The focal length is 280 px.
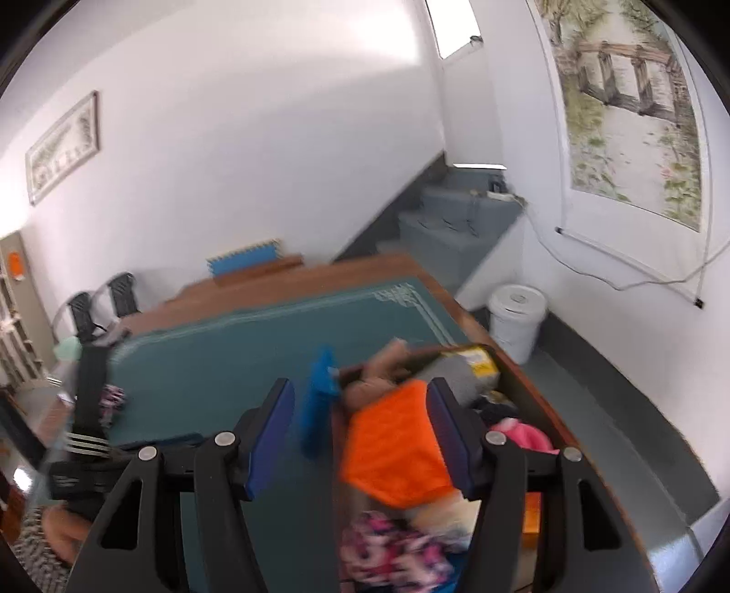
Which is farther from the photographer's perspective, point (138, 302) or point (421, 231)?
point (138, 302)

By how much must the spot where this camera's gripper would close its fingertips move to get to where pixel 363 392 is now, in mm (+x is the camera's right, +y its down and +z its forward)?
(3, 33, 103)

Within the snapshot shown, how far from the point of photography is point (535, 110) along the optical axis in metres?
0.840

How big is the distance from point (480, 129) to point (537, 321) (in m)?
1.238

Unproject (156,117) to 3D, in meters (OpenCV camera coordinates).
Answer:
(-1.501, -1.439, 1.279)

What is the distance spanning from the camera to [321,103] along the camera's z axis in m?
1.544

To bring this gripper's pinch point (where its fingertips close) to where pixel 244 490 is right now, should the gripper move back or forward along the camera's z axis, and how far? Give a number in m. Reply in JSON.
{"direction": "back", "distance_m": 0.072}

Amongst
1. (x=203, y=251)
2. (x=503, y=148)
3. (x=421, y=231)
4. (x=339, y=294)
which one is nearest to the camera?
(x=339, y=294)

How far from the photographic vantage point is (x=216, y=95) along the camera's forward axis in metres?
1.338

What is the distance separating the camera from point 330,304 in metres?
0.535

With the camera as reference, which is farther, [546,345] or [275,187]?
[275,187]

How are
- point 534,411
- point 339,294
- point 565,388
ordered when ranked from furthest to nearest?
point 565,388 > point 339,294 > point 534,411

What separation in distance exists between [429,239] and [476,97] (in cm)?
103.6

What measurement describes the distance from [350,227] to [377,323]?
1706 millimetres

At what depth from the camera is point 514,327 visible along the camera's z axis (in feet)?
3.875

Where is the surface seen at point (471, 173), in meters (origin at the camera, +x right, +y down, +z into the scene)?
(0.762, -0.927, 1.608)

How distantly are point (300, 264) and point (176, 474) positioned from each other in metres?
1.854

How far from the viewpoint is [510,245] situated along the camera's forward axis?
4.254 feet

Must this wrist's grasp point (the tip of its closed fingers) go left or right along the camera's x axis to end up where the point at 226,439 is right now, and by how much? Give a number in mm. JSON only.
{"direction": "left", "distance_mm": 41}

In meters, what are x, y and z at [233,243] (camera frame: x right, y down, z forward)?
(-0.928, -0.502, 1.892)

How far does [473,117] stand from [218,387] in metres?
1.977

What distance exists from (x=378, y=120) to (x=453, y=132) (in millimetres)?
565

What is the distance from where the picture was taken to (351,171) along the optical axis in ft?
6.012

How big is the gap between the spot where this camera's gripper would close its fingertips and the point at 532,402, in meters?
0.164

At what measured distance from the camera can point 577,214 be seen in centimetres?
85.7

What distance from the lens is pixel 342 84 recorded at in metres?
1.496
